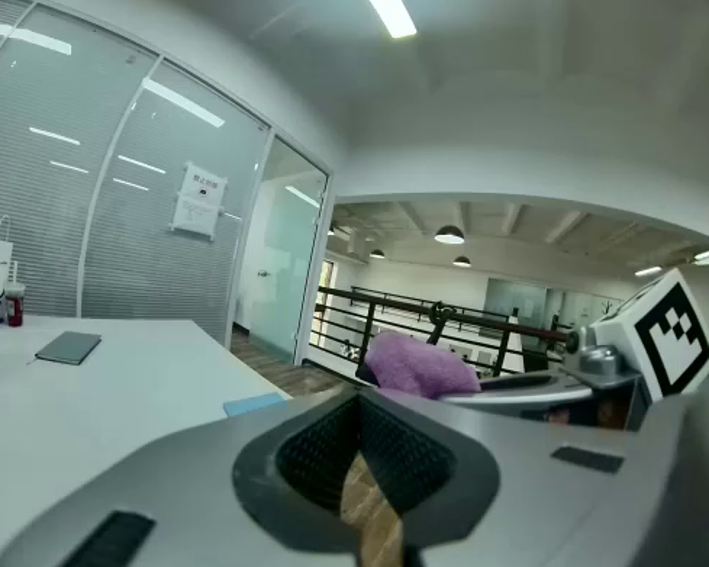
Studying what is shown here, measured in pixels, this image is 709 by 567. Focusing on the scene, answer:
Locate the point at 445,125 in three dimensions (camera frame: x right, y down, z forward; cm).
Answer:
(97.2, -168.4, 191.5)

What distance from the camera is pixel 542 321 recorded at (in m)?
4.37

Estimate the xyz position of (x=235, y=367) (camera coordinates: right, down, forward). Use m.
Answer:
(-0.387, 0.276, 0.640)

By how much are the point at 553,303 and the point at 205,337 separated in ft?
21.32

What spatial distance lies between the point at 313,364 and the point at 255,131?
2.50 metres

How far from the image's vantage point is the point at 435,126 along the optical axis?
6.465ft

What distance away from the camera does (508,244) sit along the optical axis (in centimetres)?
458.0

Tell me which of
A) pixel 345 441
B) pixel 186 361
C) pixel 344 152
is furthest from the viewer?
pixel 344 152

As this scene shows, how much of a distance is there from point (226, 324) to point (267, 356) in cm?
112.3

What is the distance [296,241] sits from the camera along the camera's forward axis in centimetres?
253.5

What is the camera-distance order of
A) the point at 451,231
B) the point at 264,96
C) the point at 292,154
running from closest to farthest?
the point at 264,96 < the point at 292,154 < the point at 451,231

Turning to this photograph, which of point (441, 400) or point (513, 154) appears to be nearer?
point (441, 400)

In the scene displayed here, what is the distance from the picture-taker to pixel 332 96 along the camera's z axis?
6.787 feet

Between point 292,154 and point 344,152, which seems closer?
point 292,154

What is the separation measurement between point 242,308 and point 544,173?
12.950 feet

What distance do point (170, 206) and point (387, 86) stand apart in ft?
8.26

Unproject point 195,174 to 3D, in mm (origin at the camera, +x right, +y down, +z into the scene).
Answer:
(-1091, -737, 1205)

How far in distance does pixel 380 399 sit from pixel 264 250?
9.928 ft

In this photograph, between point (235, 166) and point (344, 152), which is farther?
point (344, 152)

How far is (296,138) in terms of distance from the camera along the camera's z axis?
1.83 m

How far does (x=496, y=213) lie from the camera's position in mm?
3950

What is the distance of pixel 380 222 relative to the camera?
5.14 metres

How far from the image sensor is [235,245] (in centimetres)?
161.6
